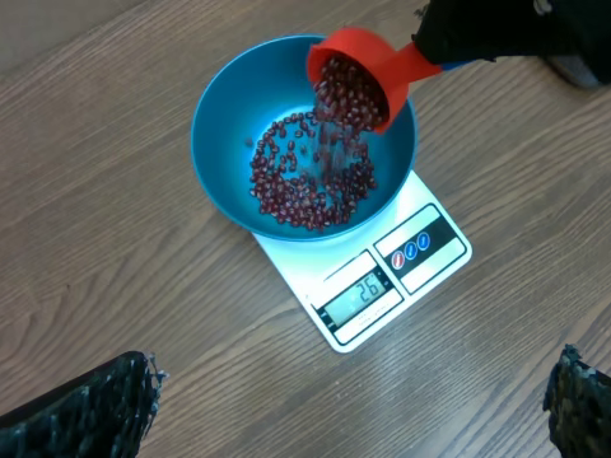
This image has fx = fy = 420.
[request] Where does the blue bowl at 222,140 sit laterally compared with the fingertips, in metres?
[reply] 0.109 metres left
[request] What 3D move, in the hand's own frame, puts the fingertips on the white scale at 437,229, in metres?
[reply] 0.073 metres right, then 0.091 metres down, then 0.264 metres forward
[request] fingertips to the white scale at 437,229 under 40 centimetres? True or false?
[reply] True
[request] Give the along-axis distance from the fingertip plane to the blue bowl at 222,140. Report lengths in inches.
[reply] 10.4 inches
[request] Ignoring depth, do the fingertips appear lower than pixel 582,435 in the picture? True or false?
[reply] False
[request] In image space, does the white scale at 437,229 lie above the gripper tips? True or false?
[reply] True
